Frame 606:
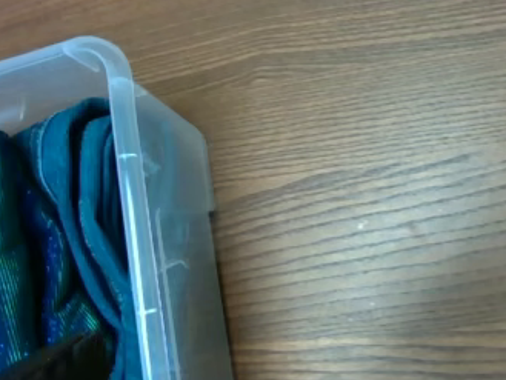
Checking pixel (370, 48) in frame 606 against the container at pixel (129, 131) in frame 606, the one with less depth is the container at pixel (129, 131) in frame 606.
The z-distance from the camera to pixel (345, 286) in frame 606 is 35.9 cm.
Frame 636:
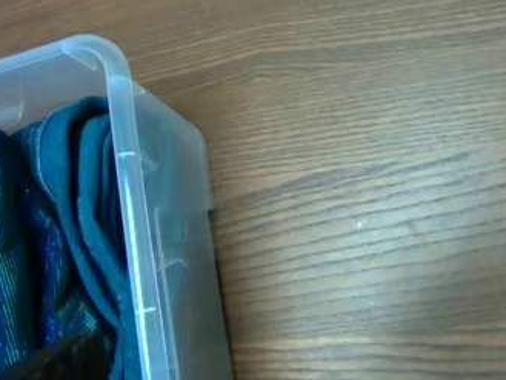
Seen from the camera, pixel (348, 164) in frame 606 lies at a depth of 36.8 cm.
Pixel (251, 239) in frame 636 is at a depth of 38.8 cm.
